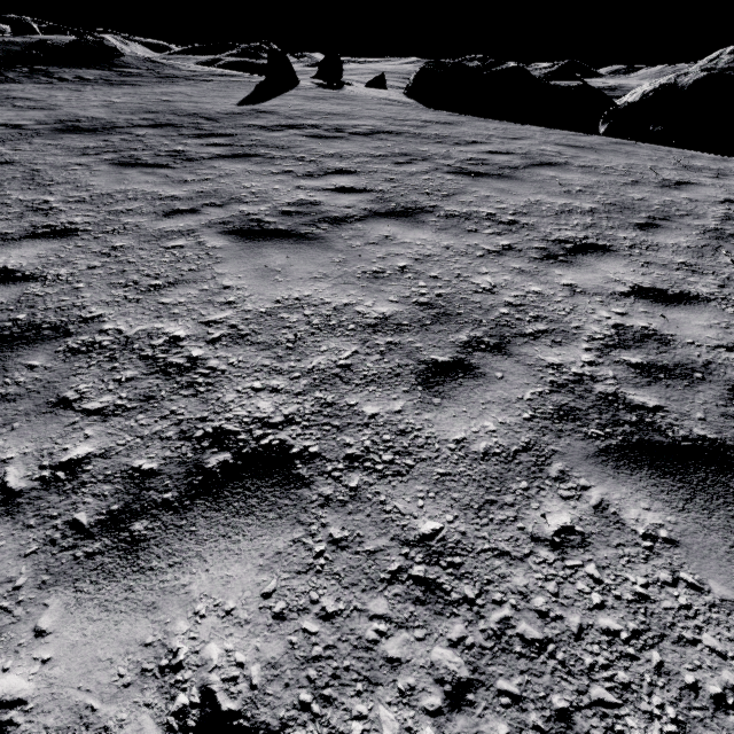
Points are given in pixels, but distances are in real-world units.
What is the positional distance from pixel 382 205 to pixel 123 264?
3.14m

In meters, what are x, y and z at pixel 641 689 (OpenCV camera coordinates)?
(0.90, 1.05, 1.20)

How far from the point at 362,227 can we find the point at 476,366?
103 inches

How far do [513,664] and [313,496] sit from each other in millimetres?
964

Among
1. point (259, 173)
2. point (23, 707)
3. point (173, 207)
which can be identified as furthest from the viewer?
point (259, 173)

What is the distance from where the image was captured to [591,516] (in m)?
1.65

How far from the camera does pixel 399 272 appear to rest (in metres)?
3.45

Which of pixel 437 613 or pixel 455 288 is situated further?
pixel 455 288

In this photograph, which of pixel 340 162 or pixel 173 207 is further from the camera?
pixel 340 162

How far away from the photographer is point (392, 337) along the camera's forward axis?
8.71 feet

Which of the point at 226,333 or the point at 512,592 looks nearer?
the point at 512,592

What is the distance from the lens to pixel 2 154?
22.1 feet

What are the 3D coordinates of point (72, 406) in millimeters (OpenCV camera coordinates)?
(-1683, 226, 2100)

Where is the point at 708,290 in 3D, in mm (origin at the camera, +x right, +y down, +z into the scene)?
(3078, -688, 3311)

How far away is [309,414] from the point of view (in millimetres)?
2082

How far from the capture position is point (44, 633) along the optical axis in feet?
4.22

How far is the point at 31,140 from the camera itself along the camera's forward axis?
7664 millimetres

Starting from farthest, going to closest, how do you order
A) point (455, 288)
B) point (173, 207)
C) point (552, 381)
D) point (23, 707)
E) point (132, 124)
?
point (132, 124) > point (173, 207) > point (455, 288) > point (552, 381) > point (23, 707)

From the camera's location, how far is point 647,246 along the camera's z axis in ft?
13.4

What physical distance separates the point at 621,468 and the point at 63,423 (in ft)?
9.66

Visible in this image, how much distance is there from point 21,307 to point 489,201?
210 inches

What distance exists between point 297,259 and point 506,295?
199 cm

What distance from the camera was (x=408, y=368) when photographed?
240cm
